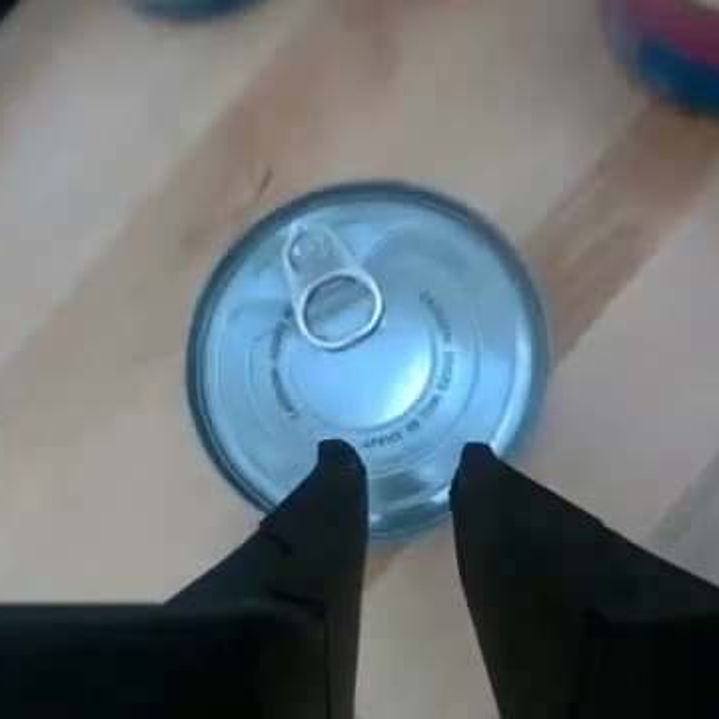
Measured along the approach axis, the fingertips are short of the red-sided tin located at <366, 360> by 46 mm.
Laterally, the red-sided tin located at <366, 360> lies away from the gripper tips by 6 mm left.
